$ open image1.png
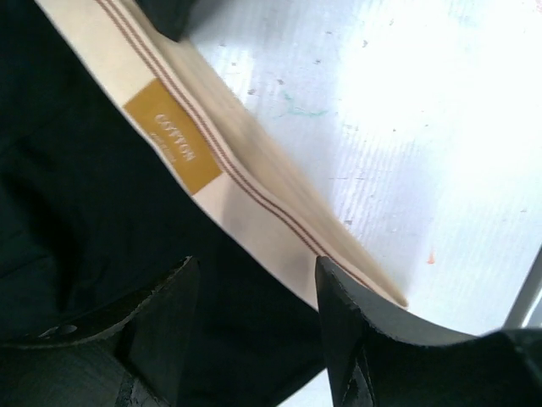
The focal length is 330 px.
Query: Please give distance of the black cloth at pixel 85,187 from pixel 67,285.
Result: 6.1 centimeters.
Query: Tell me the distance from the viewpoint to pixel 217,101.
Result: 16.3 centimeters.
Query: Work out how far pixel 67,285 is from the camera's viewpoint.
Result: 19.0 centimeters.
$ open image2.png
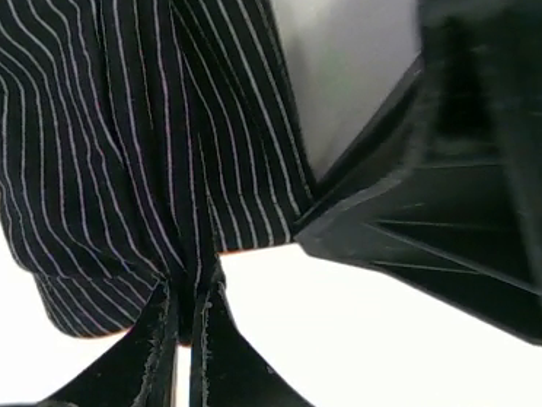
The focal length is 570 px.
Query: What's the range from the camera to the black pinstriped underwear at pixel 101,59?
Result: 15.4 centimeters.
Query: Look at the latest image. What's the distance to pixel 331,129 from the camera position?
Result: 18.5 centimeters.
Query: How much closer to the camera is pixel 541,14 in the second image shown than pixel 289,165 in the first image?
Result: 10.2 centimeters.
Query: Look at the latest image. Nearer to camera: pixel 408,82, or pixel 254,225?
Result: Pixel 408,82.
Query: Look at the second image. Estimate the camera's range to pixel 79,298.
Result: 18.3 centimeters.
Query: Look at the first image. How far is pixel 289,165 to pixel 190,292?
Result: 8.1 centimeters.
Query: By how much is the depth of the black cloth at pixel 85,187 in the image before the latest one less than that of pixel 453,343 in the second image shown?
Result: 5.1 centimeters.
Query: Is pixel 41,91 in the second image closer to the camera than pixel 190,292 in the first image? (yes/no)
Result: No.
